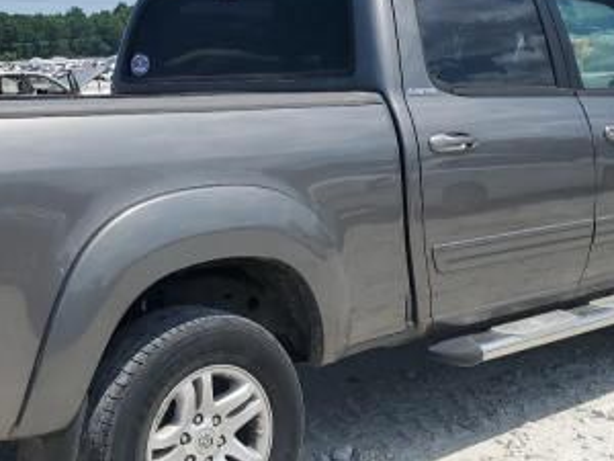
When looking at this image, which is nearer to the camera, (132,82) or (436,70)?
(436,70)

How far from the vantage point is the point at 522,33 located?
429 cm

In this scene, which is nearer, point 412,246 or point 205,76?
point 412,246

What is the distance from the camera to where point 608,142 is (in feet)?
14.4

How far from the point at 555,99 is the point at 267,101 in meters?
1.53

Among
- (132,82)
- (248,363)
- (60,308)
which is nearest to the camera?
(60,308)

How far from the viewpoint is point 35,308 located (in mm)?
2603

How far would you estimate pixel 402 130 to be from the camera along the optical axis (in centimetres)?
355

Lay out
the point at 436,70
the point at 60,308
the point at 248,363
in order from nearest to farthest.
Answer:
the point at 60,308, the point at 248,363, the point at 436,70

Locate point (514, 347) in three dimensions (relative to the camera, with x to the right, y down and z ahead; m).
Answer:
(0.77, 0.44, 3.90)

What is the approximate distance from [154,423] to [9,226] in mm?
756

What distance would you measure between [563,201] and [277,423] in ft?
5.29

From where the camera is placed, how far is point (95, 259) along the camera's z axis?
106 inches

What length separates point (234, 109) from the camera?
3118 millimetres

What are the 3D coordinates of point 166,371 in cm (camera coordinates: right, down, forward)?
(-40, 40, 290)

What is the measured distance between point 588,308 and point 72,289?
2.53m

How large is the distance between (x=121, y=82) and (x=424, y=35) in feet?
5.25

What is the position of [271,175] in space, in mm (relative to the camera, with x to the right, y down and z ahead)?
(-112, -169, 3156)

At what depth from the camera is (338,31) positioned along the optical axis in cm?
380

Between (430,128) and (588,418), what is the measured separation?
1678 millimetres

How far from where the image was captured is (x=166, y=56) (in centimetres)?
453

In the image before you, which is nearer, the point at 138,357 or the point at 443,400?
the point at 138,357

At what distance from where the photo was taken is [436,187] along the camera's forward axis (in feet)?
11.9
